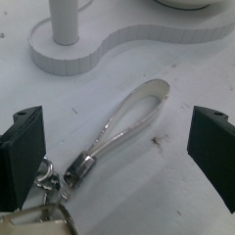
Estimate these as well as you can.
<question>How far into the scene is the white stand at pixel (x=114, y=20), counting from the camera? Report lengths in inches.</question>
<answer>around 7.3in</answer>
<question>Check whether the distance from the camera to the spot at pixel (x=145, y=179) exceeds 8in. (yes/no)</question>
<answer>no</answer>
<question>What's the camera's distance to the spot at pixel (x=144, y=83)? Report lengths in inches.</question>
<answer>around 6.2in</answer>
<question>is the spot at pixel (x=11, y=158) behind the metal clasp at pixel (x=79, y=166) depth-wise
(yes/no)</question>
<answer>no</answer>
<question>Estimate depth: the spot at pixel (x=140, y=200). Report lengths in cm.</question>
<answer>around 12.0cm</answer>
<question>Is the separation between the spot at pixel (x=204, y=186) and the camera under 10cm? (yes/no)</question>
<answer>no</answer>
